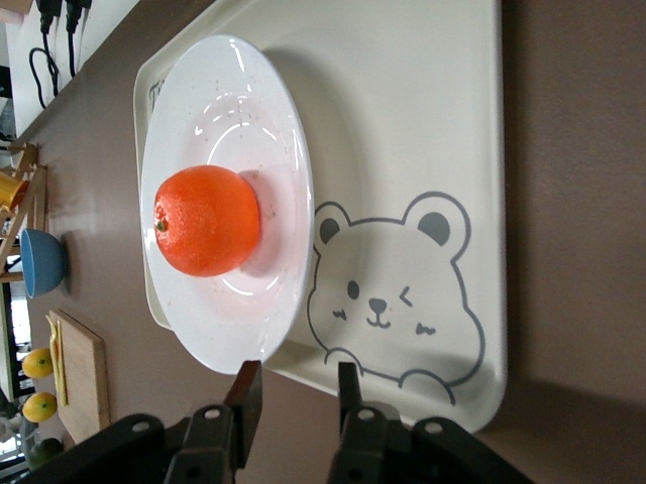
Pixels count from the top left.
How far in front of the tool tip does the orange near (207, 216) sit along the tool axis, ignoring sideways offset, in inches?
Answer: About 3.3 inches along the axis.
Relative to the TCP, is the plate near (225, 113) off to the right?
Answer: Nope
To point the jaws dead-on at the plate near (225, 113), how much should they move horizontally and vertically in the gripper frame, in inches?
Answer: It's 2.5 inches left and 5.6 inches up in the gripper's frame.
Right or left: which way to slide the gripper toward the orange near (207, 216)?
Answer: I'm going with left.
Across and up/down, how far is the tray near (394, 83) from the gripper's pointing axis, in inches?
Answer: In the gripper's own frame, pointing the fingers straight at the tray near (394, 83) calls for a shift of 1.8 inches right and 5.4 inches up.
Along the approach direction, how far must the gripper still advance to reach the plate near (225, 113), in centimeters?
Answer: About 14.4 centimeters along the axis.
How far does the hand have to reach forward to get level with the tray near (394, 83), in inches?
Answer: 2.0 inches more.
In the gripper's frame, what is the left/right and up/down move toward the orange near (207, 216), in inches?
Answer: Move 2.4 inches left and 2.6 inches up.
